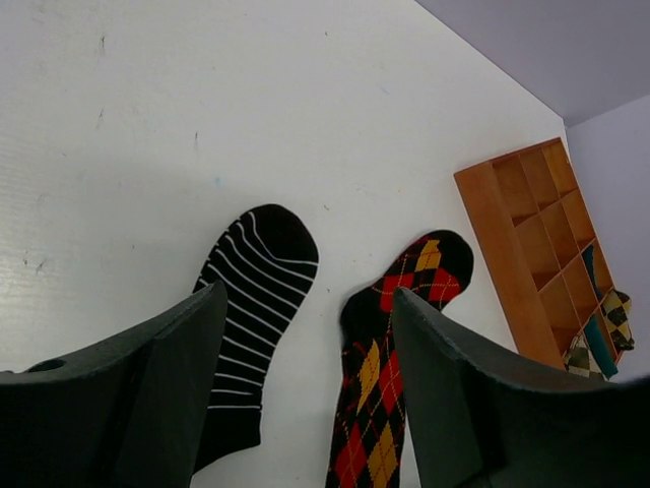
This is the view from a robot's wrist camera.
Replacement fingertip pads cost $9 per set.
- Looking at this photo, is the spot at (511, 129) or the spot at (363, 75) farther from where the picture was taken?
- the spot at (511, 129)
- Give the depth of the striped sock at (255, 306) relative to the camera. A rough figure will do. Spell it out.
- twelve inches
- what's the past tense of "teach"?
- Taught
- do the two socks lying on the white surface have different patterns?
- Yes, they differ
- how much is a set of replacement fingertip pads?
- $9
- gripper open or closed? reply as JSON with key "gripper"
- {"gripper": "open"}
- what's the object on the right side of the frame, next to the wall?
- A wooden organizer with compartments
